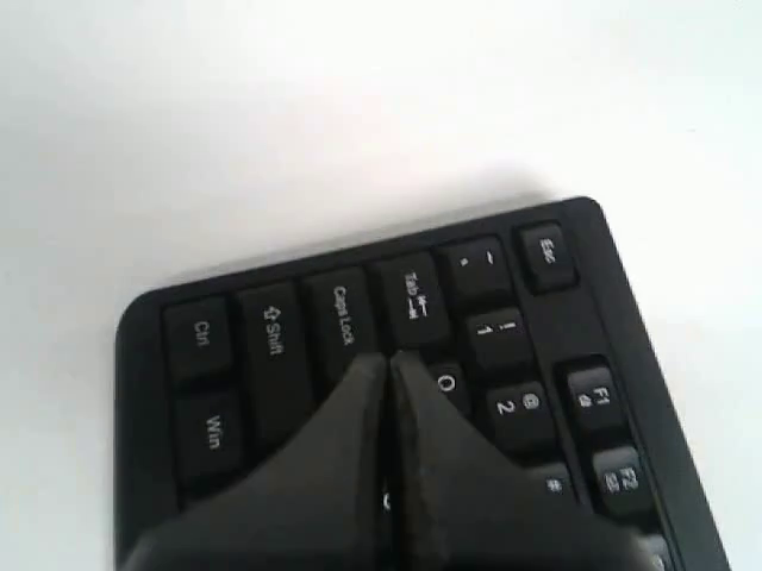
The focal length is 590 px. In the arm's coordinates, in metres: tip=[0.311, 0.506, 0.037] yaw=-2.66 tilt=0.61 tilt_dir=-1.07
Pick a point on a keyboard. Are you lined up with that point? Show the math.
Keyboard: at (514, 306)
Where the gripper would land, going straight down: (383, 422)
Gap right in the picture: about 0.033 m
Gap up in the picture: about 0.030 m
Picture right, in the arm's axes = (cos(yaw), sin(yaw)) = (cos(-2.66), sin(-2.66)) = (-0.886, -0.463)
Picture up, in the arm's axes = (-sin(yaw), cos(yaw)) = (0.463, -0.886)
Move = gap right * picture right + gap up * picture up = 0.033 * (-0.886, -0.463) + 0.030 * (0.463, -0.886) = (-0.015, -0.042) m
Target = tip + move = (0.311, 0.506) + (-0.015, -0.042) = (0.296, 0.464) m
Length of the move = sqrt((-0.015)^2 + (-0.042)^2) = 0.045 m
Lined up (within 0.02 m)? 0.045 >= 0.02, so no
